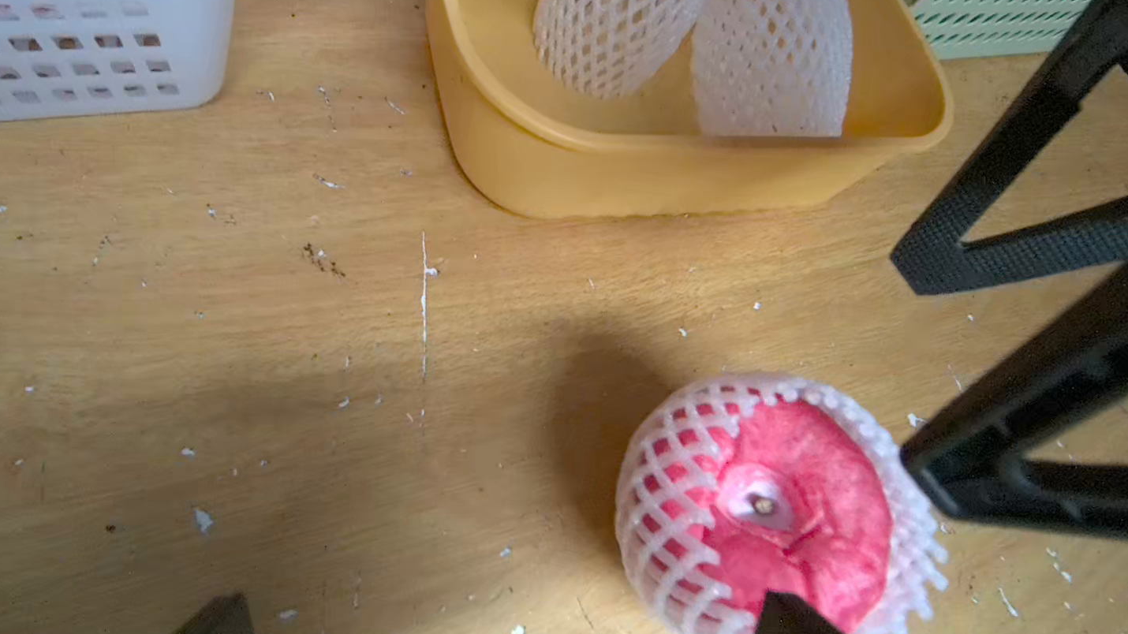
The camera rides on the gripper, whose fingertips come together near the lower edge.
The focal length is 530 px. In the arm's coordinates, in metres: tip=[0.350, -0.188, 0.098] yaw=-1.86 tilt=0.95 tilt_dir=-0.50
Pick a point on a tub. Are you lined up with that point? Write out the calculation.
Tub: pixel (539, 173)
Going straight down, the gripper lands at: (417, 610)
Offset right in the picture ~ 0.031 m
Offset up in the picture ~ 0.139 m
Picture right, in the arm's axes = (cos(yaw), sin(yaw)) = (cos(-1.86), sin(-1.86)) = (-0.285, -0.958)
Picture up, in the arm's axes = (-sin(yaw), cos(yaw)) = (0.958, -0.285)
Move = offset right * picture right + offset up * picture up = 0.031 * (-0.285, -0.958) + 0.139 * (0.958, -0.285) = (0.124, -0.069) m
Target = tip + move = (0.350, -0.188) + (0.124, -0.069) = (0.474, -0.257) m
Length of the move = sqrt(0.124**2 + (-0.069)**2) = 0.142 m
Lined up (within 0.02 m)? 0.142 >= 0.02, so no
